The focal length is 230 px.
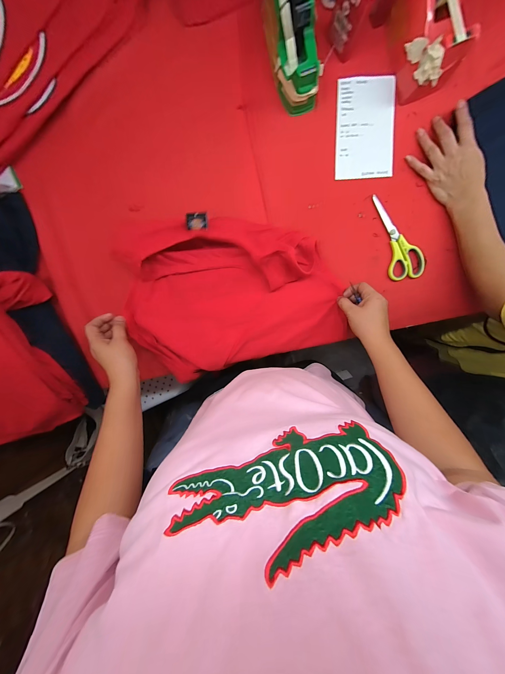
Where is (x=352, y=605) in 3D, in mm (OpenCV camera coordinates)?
(59, 157, 135)

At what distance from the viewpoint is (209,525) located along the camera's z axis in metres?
0.183

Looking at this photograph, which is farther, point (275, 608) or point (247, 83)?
point (247, 83)

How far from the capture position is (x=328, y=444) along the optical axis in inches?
8.76

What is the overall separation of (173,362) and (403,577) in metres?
0.488

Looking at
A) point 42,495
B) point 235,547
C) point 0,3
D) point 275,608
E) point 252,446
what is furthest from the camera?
point 42,495

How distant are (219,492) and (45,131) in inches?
27.50

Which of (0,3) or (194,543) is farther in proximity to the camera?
(0,3)

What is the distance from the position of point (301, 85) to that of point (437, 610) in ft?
2.093

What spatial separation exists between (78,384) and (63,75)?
23.65 inches

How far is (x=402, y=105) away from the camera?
433 mm

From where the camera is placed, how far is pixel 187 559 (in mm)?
172

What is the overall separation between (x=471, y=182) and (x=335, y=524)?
59.6 cm

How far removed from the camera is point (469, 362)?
67.9 centimetres

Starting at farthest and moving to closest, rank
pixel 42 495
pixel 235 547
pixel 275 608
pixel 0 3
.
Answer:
1. pixel 42 495
2. pixel 0 3
3. pixel 235 547
4. pixel 275 608

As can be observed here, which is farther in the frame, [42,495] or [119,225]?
[42,495]

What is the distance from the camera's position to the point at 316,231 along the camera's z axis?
484mm

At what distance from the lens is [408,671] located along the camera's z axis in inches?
4.50

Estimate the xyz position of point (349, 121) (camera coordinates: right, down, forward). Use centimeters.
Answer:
(18.6, -41.2, 44.2)

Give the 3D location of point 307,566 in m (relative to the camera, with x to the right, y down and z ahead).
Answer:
(0.037, 0.153, 0.154)

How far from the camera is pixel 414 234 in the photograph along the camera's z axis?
484 millimetres

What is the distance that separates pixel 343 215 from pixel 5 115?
665mm

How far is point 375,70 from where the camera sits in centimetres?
43.2
